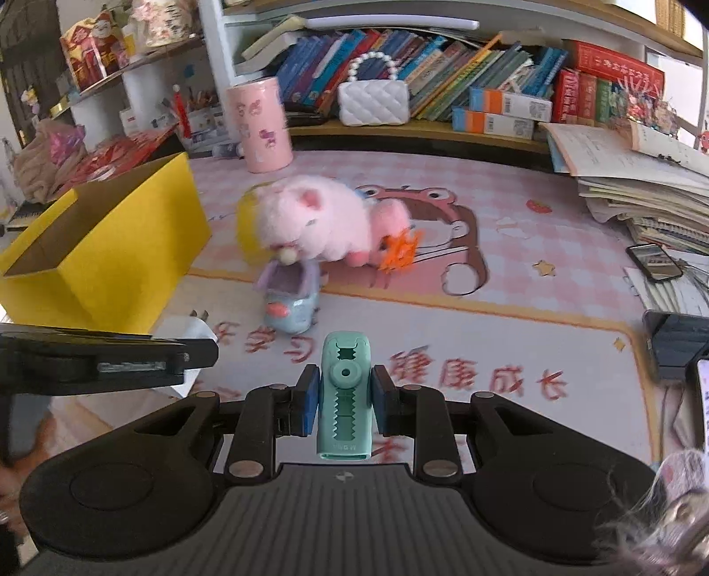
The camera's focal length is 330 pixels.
[request] Which has more distance from the camera: pixel (345,27) or the pink printed mat at (487,336)?
[reply] pixel (345,27)
[request] Range to pixel (397,393), in centimeters? Number only.
[reply] 10.4
[request] For this photo, is the teal crocodile-shaped eraser at (344,394) or pixel (118,224) closer to the camera?
[reply] teal crocodile-shaped eraser at (344,394)
[request] Camera distance of pixel (478,232), in centimeters? Number only.
[reply] 34.6
[request] Tell me the distance from the viewpoint to pixel (94,422). Answer in centimeters. Number only.
[reply] 21.5
[request] Give me the range from the camera to pixel (118,129). Answer in centimeters. Number only.
[reply] 98.1
